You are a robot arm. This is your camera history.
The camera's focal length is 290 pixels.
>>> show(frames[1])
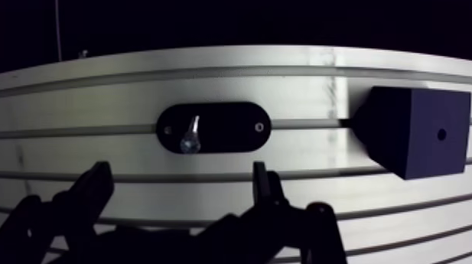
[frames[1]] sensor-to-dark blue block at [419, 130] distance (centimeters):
20.2
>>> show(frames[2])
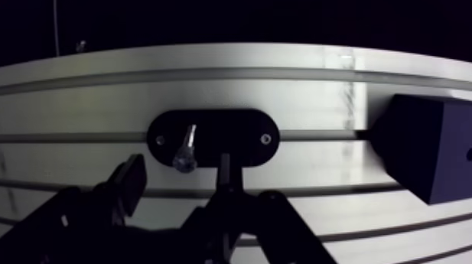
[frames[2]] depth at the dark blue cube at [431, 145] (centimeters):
17.5
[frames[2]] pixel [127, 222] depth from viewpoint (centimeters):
25.0
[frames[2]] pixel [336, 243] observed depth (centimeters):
25.8
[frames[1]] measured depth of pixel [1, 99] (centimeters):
26.2
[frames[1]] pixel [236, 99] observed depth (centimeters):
26.8
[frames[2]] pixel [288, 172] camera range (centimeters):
24.1
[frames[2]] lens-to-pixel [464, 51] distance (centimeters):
22.1
